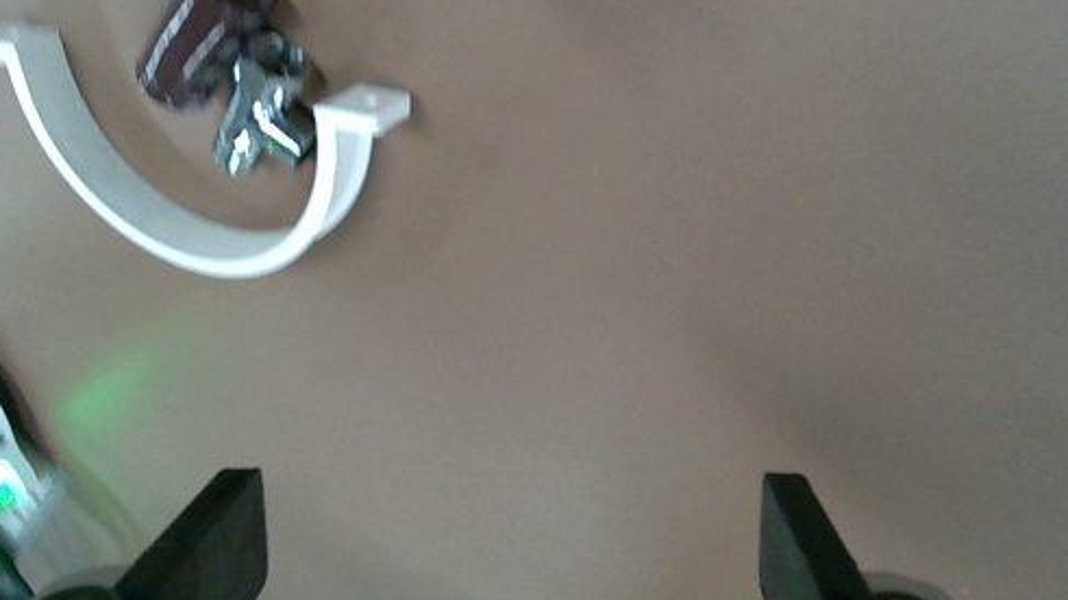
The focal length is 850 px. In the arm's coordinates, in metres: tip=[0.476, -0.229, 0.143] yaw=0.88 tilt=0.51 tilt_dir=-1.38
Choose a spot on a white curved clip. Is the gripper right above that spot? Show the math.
White curved clip: pixel (179, 235)
Where the gripper would land: (678, 192)
Error right in the image ≈ -0.219 m
Error up in the image ≈ -0.050 m
Image right, in the arm's axes = (cos(yaw), sin(yaw)) = (cos(0.88), sin(0.88)) = (0.637, 0.771)
Image up, in the arm's axes = (-sin(yaw), cos(yaw)) = (-0.771, 0.637)
Move = error right * image right + error up * image up = -0.219 * (0.637, 0.771) + (-0.050) * (-0.771, 0.637) = (-0.101, -0.201) m
New position = tip + move = (0.476, -0.229) + (-0.101, -0.201) = (0.375, -0.430) m
Distance to move = sqrt((-0.101)^2 + (-0.201)^2) = 0.225 m
Lined up (within 0.02 m)? 0.225 >= 0.02, so no
